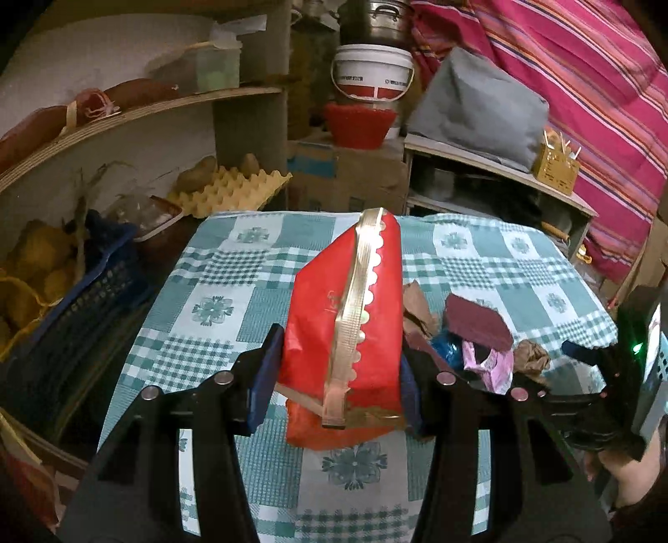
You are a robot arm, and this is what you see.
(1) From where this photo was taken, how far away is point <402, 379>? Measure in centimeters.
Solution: 8.7 centimeters
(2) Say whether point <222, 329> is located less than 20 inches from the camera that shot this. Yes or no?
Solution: Yes
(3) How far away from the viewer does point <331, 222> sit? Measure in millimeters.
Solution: 397 millimeters
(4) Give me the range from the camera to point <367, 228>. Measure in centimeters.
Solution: 10.8 centimeters
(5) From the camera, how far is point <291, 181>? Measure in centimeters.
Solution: 75.4 centimeters
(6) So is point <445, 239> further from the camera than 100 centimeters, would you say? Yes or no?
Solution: No
